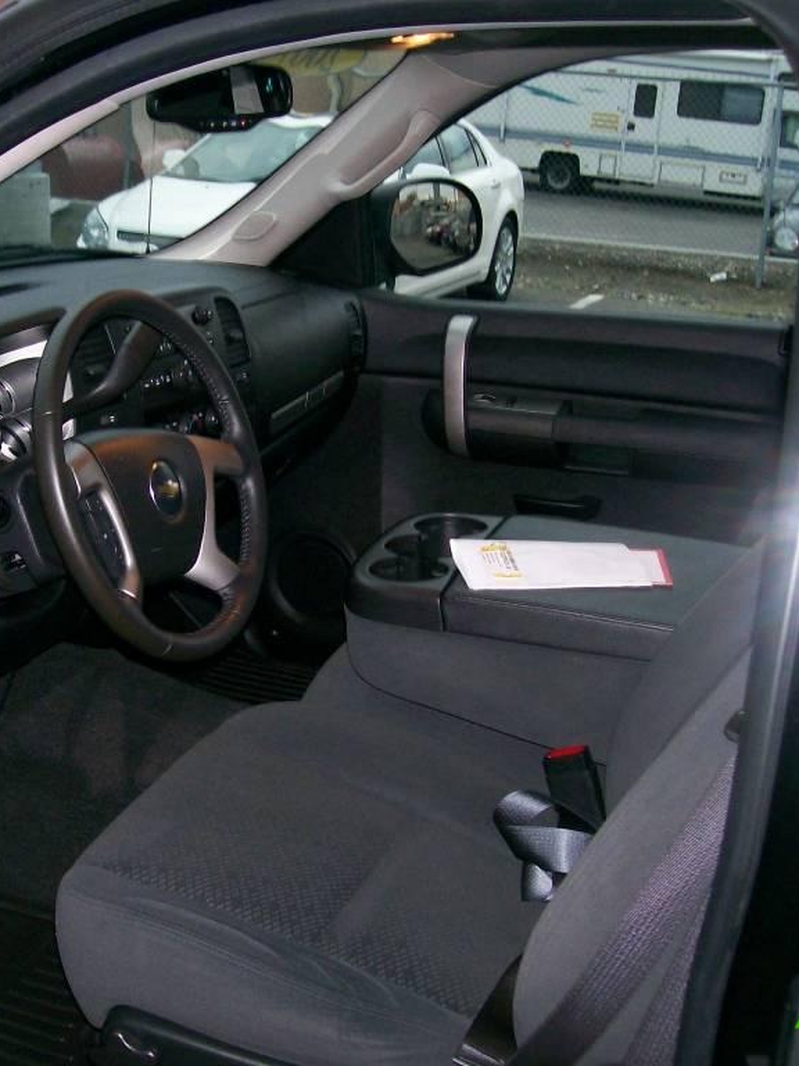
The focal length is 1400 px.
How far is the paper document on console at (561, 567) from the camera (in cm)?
228.7
